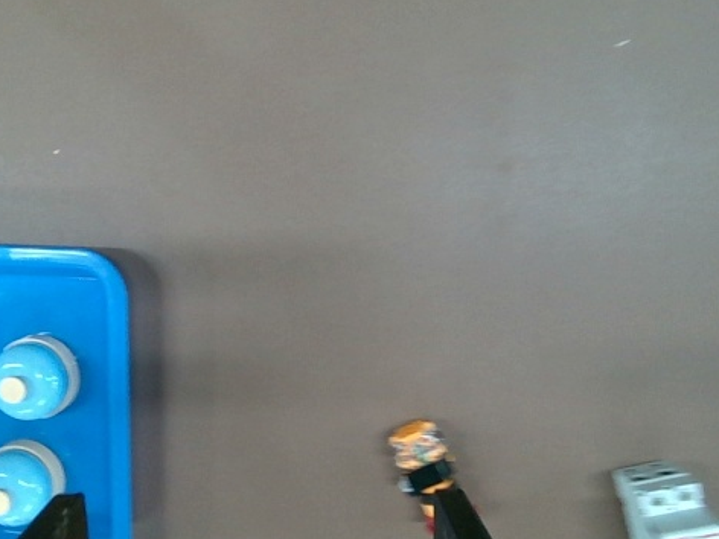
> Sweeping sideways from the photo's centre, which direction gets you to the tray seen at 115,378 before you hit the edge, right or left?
left
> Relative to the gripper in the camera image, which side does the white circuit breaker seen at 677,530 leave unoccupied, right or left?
left
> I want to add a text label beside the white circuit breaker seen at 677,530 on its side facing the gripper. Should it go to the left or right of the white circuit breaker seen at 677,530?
left
